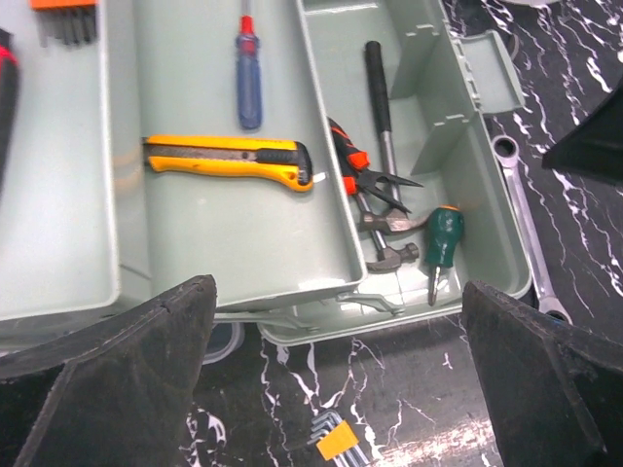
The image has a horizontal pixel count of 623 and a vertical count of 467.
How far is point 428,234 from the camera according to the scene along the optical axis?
1.411 ft

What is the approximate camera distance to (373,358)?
0.403m

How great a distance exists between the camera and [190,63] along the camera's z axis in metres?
0.360

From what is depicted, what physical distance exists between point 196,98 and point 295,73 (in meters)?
0.083

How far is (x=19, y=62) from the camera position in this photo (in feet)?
0.953

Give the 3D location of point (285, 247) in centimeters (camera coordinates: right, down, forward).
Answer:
(-1.8, 1.0, 30.8)

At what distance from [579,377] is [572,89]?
21.26 inches

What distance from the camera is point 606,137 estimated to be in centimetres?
26.3

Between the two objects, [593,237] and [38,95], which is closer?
[38,95]

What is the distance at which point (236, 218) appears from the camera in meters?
0.317

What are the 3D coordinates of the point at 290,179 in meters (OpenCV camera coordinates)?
(-0.015, -0.040, 0.312)

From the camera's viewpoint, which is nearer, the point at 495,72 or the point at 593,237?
the point at 495,72

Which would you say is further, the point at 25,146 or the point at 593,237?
the point at 593,237

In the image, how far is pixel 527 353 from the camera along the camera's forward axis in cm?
9.4

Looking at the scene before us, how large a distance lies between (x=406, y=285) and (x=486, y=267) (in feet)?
0.266

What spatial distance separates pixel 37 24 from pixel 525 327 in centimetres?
35.3

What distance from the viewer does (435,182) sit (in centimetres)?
44.9

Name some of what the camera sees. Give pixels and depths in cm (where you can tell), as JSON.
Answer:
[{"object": "orange holder", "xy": [63, 3]}, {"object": "yellow utility knife", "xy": [225, 157], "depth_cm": 32.0}, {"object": "outer tray", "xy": [46, 215], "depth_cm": 25.5}, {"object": "blue screwdriver", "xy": [249, 68], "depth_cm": 34.2}, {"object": "stubby green screwdriver", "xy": [443, 234], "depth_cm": 40.2}, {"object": "hammer", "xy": [381, 127], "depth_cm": 46.3}]
